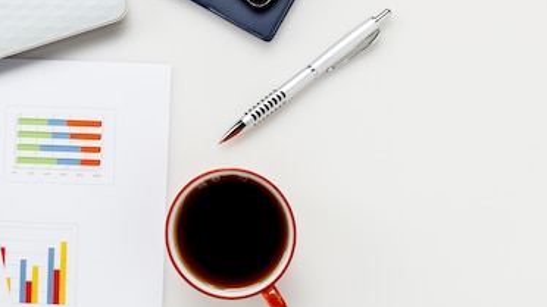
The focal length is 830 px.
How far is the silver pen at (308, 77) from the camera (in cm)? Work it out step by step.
Edge pixels: (218, 143), (391, 13)
Real size parallel to the image plane: about 19.2 cm
Apparent size = sqrt((391 - 218)^2 + (143 - 13)^2) = 216 px
Depth = focal length * real size / apparent size = 830 * 19.2 / 216 = 73.8 cm
